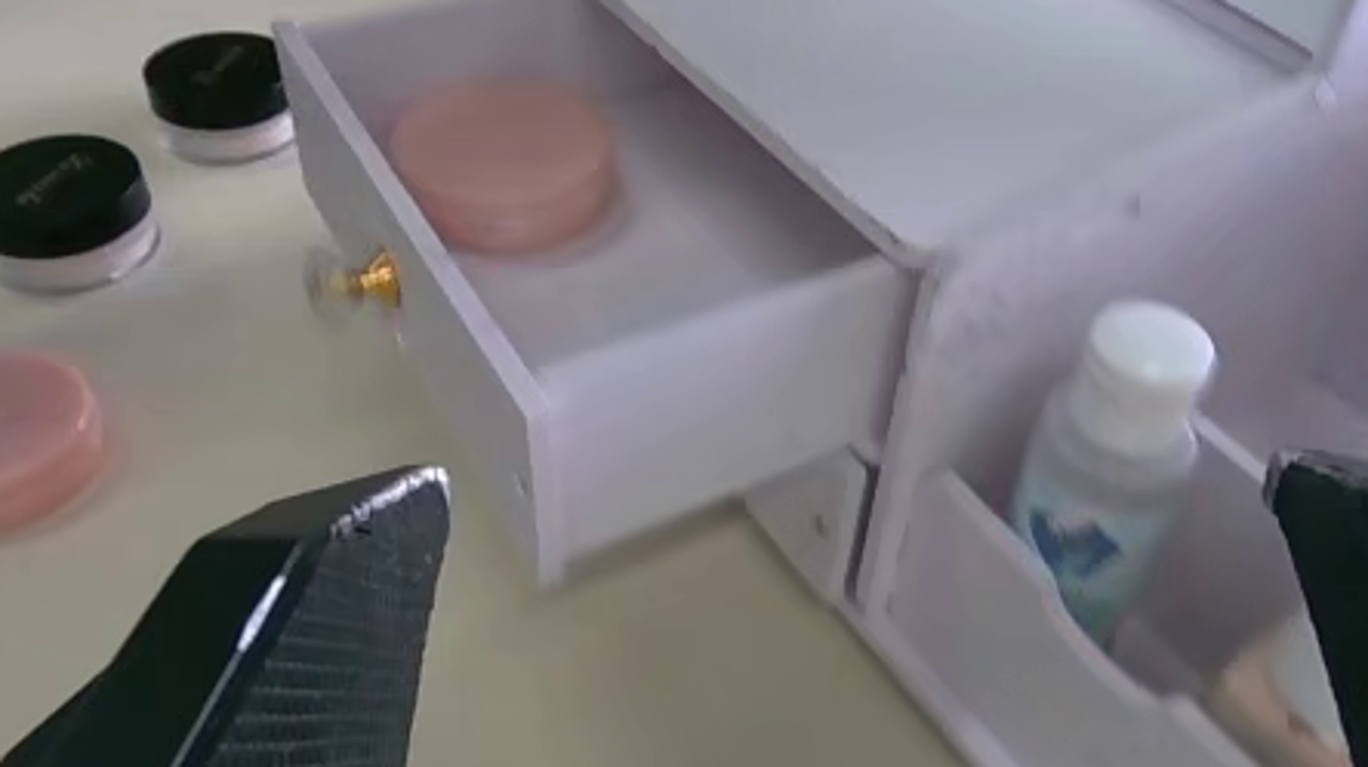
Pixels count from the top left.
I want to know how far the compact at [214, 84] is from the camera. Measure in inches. 17.0 inches or so.
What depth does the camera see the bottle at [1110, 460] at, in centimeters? 22.4 centimeters, roughly.
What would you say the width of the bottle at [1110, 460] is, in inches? It measures about 1.2 inches.
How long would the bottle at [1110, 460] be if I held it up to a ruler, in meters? Approximately 0.057 meters.
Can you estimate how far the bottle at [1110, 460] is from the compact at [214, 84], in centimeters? Straight line: 35.6 centimeters.
